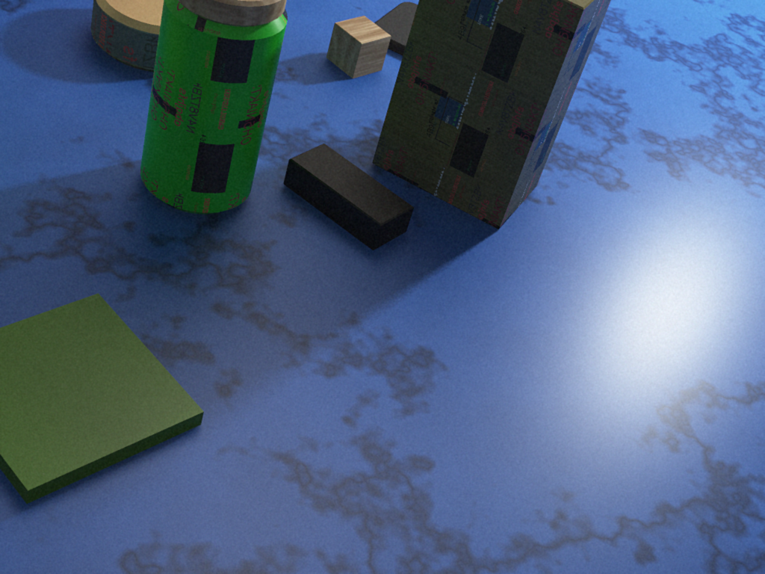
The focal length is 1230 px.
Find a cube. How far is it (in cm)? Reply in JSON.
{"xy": [358, 46], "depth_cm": 84.9}
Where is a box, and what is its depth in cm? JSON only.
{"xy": [348, 196], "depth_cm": 72.3}
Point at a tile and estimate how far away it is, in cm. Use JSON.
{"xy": [81, 397], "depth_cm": 57.4}
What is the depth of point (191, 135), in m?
0.668
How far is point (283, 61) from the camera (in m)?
0.859
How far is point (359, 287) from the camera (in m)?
0.696
